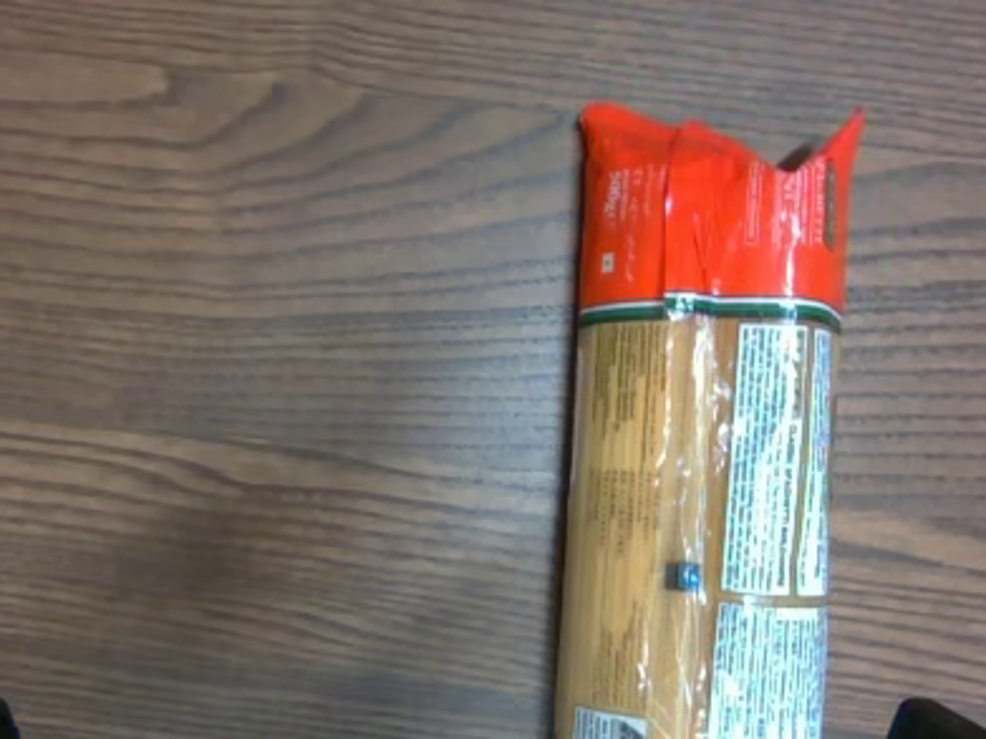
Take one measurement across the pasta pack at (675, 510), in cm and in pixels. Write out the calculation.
True size ≈ 7.3 cm
Edges: (565, 505), (827, 517)
Apparent size = sqrt((827 - 565)^2 + (517 - 505)^2) = 262 px
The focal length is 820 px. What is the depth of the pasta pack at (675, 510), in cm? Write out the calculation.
Depth = focal length * true size / apparent size = 820 * 7.3 / 262 = 22.8 cm
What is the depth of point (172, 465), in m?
0.272
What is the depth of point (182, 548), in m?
0.272
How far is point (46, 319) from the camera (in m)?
0.273
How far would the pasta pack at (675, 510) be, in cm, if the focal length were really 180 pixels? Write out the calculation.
Depth = focal length * true size / apparent size = 180 * 7.3 / 262 = 5.0 cm
